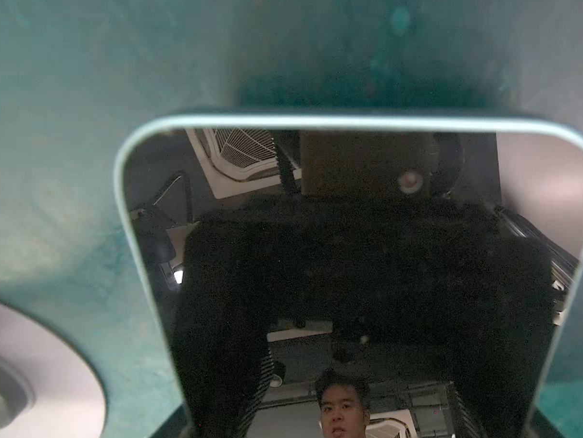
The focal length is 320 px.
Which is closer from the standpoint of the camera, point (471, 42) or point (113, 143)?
point (471, 42)

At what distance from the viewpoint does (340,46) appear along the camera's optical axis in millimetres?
55

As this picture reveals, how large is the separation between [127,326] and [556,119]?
0.388ft

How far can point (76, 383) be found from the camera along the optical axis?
125 millimetres

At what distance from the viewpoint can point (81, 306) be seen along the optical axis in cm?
10.6

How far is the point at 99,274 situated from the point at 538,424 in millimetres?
106

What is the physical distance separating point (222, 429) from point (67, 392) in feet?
0.274

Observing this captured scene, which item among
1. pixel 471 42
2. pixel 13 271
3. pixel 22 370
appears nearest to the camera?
pixel 471 42

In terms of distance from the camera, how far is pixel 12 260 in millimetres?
102

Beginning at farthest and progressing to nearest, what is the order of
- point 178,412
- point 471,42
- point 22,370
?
point 22,370 → point 178,412 → point 471,42

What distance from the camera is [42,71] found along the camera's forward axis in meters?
0.072

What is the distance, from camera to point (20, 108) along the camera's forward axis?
3.07 inches

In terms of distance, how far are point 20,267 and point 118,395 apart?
0.166ft

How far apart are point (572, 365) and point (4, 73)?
14.5 centimetres

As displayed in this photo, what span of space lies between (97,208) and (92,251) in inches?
0.53

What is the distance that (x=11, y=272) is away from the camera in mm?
105

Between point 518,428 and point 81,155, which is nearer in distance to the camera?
point 518,428

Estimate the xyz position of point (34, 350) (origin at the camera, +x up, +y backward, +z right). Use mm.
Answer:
(-37, -120, -77)

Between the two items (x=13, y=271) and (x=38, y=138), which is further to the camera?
(x=13, y=271)

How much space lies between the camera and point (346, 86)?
5.8 centimetres

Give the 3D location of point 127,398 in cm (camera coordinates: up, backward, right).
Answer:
(-5.6, -12.5, -5.3)

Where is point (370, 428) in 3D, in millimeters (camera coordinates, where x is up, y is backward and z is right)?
(-38, -64, 16)

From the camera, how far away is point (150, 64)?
0.217 ft
